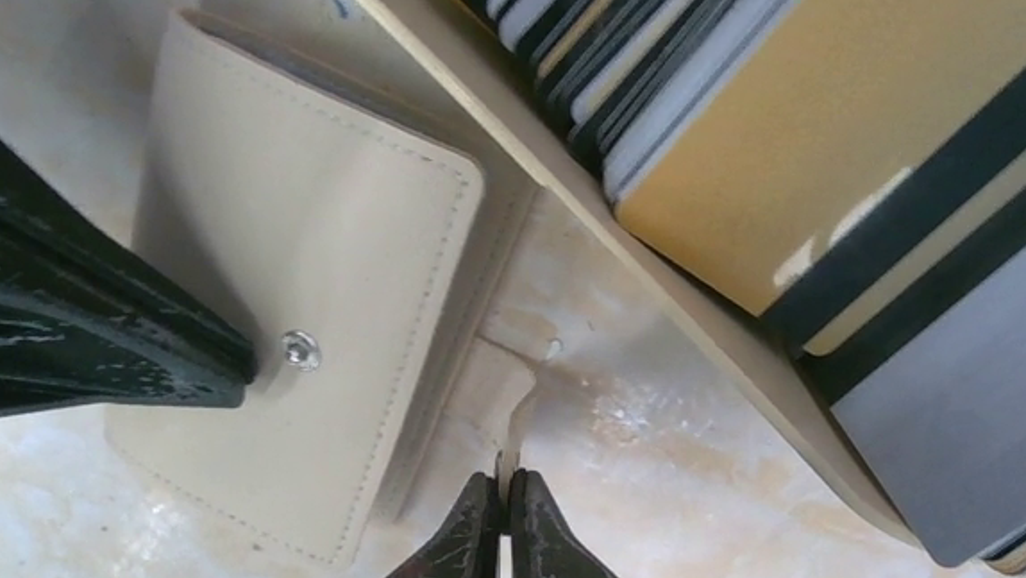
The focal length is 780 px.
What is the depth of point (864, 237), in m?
0.130
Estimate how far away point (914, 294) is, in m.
0.136
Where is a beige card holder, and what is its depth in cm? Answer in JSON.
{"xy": [331, 224], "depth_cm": 14.7}
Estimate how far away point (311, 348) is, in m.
0.159
